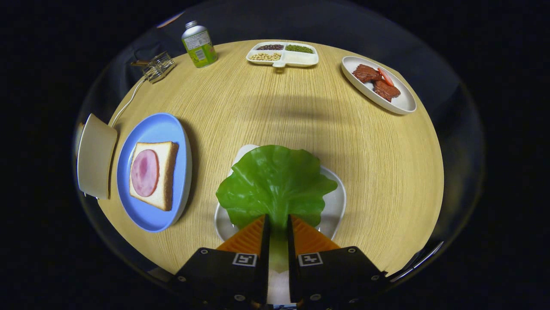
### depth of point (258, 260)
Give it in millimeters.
About 64 millimeters.

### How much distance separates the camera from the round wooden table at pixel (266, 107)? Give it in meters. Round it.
About 0.20 meters from the camera.

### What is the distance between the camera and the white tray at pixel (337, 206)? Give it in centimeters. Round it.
The white tray at pixel (337, 206) sits about 15 centimeters away.

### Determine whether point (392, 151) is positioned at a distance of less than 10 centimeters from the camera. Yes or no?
no

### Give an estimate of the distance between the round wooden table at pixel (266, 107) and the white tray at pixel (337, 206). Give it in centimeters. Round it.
Around 18 centimeters.

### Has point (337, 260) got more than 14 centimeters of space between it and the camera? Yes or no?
no

